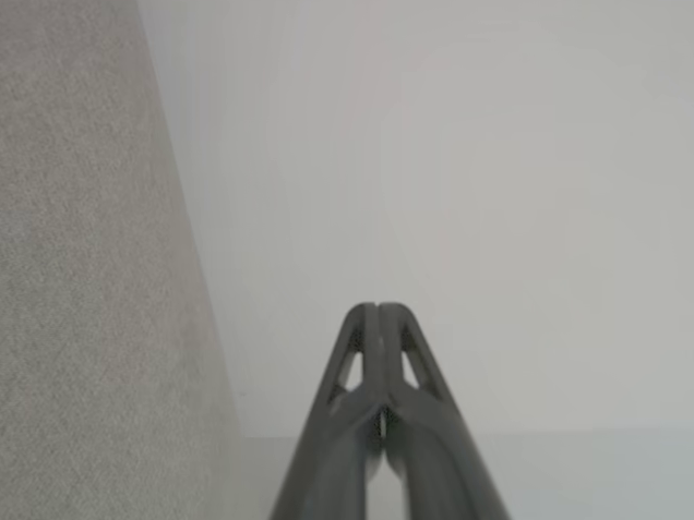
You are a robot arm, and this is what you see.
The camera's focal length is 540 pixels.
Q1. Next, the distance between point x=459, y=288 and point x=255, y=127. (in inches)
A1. 12.7 in

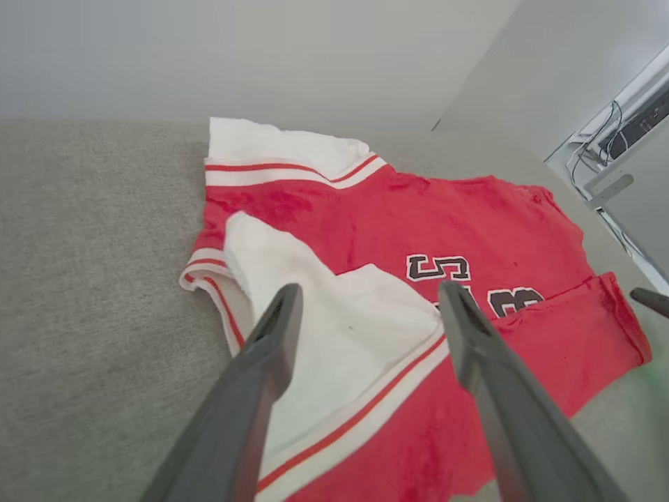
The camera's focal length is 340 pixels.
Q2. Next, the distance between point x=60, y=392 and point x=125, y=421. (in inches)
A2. 1.2 in

